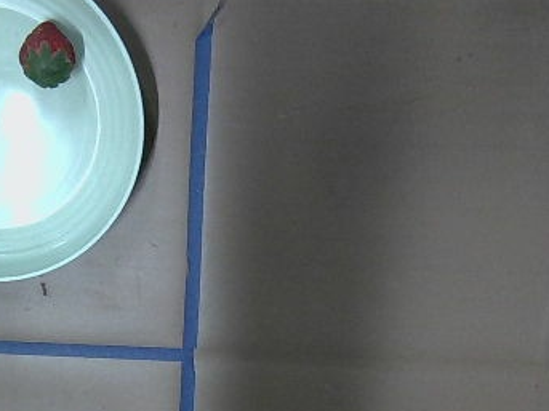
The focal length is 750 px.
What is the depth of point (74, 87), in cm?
46.7
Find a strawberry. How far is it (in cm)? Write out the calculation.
Position in the image: (47, 53)
Opposite edges: (27, 36), (67, 77)
Size in the image = sqrt((67 - 27)^2 + (77 - 36)^2) = 57 px
Physical size: about 3.3 cm
Distance from the camera = focal length * physical size / size in the image = 750 * 3.3 / 57 = 43.4 cm
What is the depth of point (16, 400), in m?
0.549
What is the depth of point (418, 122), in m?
0.466
